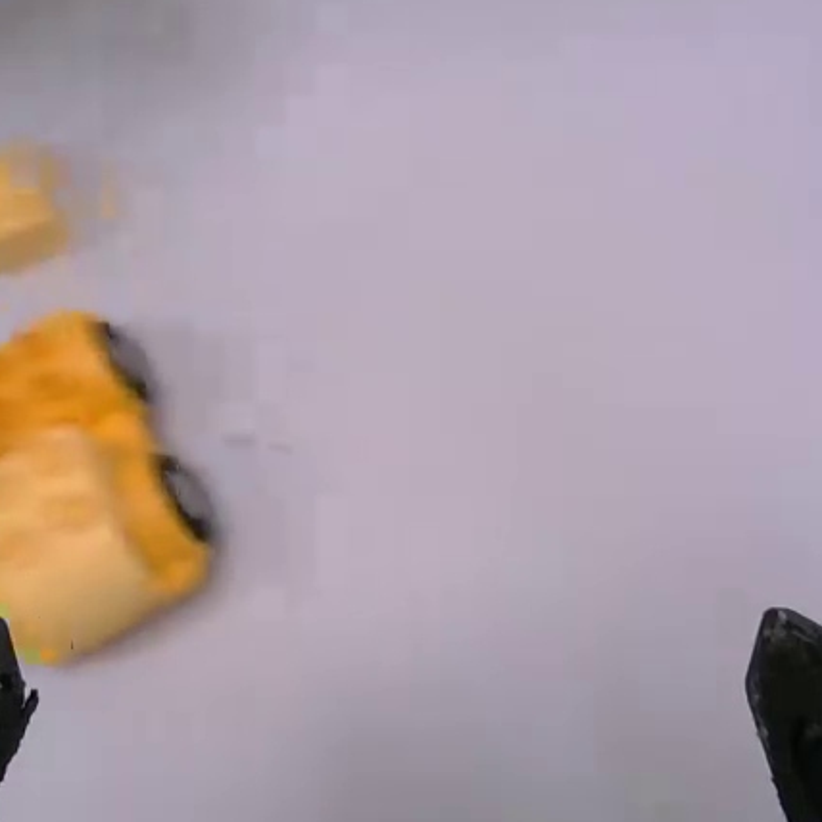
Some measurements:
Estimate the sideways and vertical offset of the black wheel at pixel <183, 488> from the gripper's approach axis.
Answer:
Left 2.2 in / down 1.8 in.
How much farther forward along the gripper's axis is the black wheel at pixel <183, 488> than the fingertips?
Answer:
4.1 in.
